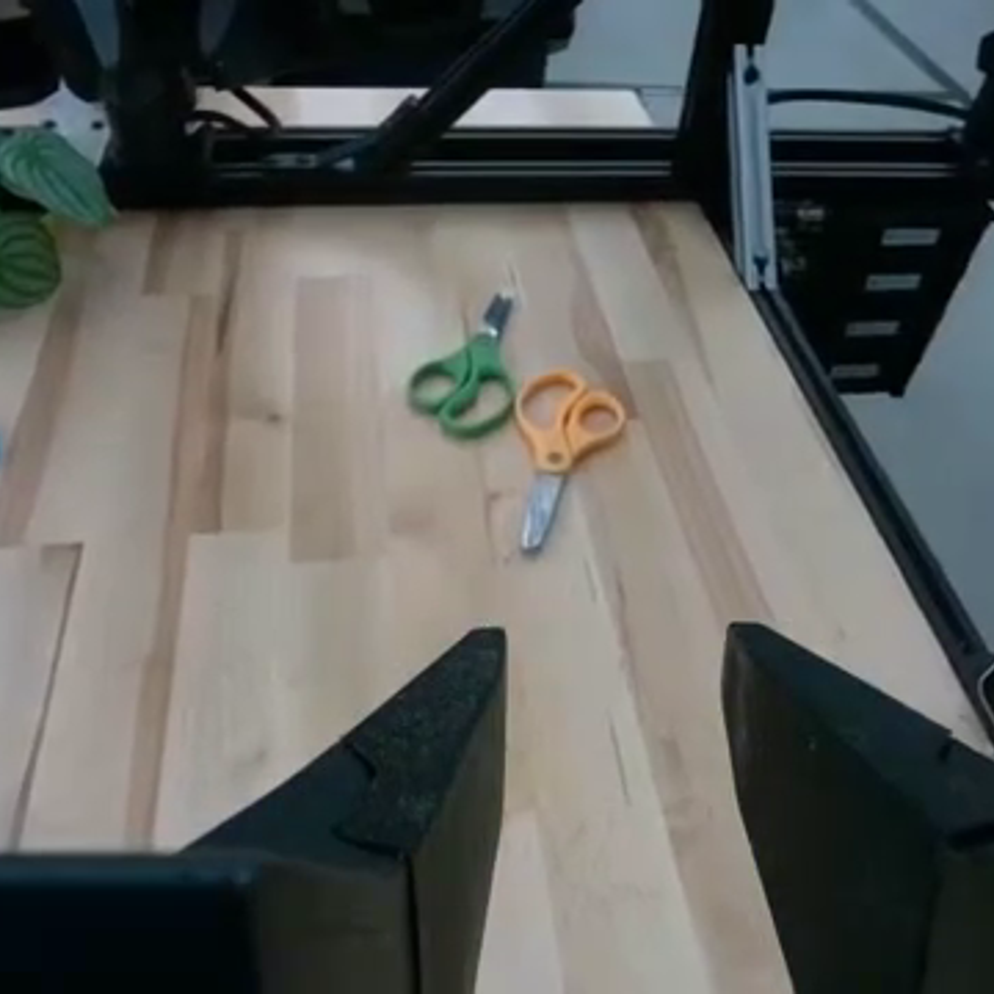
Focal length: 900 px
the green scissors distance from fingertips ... 0.38 metres
